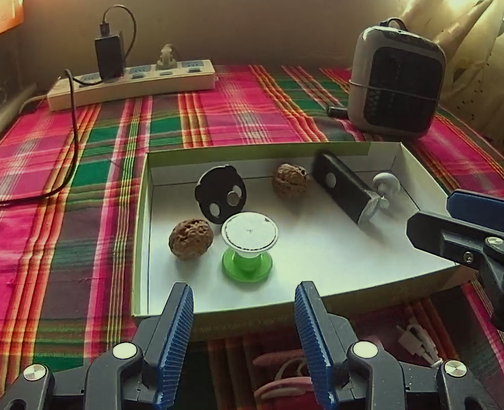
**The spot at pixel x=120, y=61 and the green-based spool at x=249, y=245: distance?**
~36.7 cm.

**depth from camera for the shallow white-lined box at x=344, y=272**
~21.0 cm.

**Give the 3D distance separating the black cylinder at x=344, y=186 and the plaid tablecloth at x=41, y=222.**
~26.0 cm.

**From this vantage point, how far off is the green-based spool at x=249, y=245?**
~18.0 cm.

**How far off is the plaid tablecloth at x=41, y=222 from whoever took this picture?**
~22.5 cm.

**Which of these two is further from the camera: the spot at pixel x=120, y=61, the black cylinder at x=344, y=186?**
The spot at pixel x=120, y=61.

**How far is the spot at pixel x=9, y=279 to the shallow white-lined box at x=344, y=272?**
~25.1 cm.

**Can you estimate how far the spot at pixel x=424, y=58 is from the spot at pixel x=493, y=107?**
~53.6 cm.

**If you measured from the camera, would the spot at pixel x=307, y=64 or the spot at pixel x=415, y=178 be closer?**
The spot at pixel x=415, y=178.

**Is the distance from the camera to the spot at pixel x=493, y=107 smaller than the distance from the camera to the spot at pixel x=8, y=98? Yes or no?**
No.

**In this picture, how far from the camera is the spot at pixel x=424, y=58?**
~29.3 cm.

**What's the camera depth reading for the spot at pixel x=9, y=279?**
~17.9 cm.

